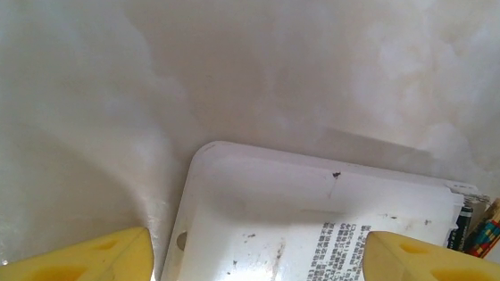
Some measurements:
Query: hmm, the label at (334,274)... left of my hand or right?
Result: Right
